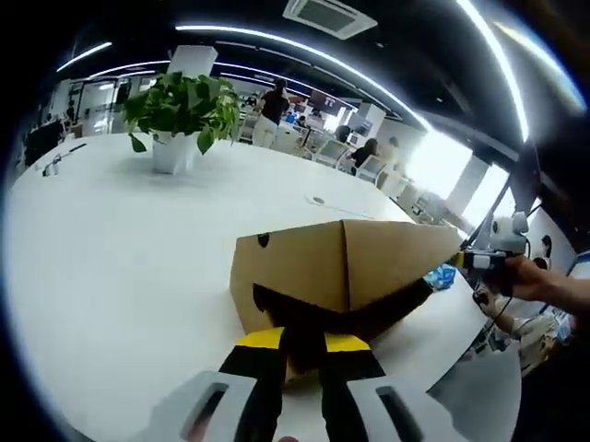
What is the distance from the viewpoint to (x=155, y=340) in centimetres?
15.1

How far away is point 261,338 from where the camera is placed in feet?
0.307

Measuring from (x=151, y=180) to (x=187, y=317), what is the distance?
401mm

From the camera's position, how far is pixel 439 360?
0.264 metres

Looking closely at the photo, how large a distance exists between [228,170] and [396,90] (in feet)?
15.429

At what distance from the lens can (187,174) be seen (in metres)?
0.467

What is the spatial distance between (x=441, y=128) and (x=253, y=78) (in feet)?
18.389

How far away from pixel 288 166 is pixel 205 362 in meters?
0.827

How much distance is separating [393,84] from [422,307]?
15.411ft

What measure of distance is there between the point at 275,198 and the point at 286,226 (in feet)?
0.443

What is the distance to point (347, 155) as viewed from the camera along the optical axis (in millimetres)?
2920

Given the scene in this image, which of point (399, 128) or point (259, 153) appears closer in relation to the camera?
point (259, 153)

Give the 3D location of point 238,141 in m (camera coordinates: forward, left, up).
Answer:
(2.683, 1.038, 1.567)

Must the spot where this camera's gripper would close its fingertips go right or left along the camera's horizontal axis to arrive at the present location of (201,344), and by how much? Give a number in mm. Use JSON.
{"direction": "left", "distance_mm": 115}

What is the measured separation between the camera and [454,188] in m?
3.376

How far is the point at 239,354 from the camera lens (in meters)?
0.076

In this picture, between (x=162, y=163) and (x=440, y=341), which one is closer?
(x=440, y=341)

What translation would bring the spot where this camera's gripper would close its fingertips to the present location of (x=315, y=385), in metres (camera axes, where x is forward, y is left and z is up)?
(0.062, -0.017, -0.126)

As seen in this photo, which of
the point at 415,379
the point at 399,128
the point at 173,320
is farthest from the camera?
the point at 399,128

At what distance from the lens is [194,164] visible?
534 millimetres

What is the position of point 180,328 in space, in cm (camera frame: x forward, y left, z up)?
(18.0, 14.7, -10.6)

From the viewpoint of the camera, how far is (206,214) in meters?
0.367

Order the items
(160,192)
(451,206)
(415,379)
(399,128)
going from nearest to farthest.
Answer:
(415,379)
(160,192)
(451,206)
(399,128)

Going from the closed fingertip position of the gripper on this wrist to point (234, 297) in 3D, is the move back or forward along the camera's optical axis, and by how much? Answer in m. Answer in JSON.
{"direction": "forward", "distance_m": 0.111}

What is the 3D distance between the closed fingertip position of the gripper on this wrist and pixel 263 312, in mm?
40

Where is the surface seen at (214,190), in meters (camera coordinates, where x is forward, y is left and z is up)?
(0.451, 0.229, 0.127)

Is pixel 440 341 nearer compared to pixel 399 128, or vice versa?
pixel 440 341
